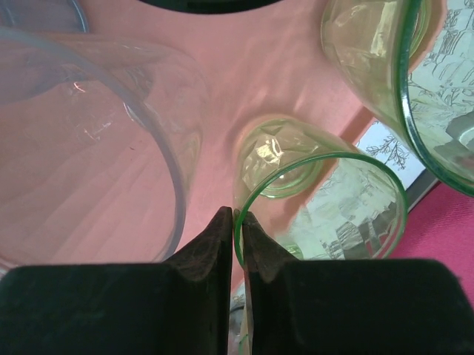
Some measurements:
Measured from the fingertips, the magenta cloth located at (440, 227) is 15.9 cm away.
